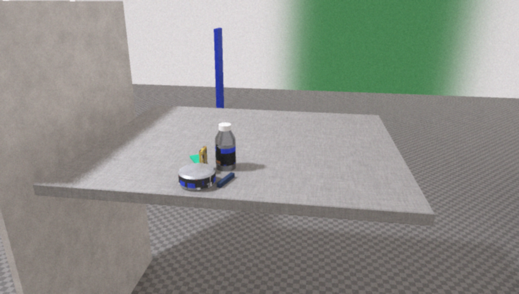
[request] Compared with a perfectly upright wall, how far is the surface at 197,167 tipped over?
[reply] 90°
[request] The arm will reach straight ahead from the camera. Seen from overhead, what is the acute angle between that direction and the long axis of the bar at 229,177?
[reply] 26°
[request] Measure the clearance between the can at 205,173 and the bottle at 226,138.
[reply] 4 centimetres
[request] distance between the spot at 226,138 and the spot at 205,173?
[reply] 11 centimetres
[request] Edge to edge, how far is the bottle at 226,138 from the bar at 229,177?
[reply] 3 centimetres
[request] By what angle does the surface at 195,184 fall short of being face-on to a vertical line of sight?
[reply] 90°
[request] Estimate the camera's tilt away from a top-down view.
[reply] 69°
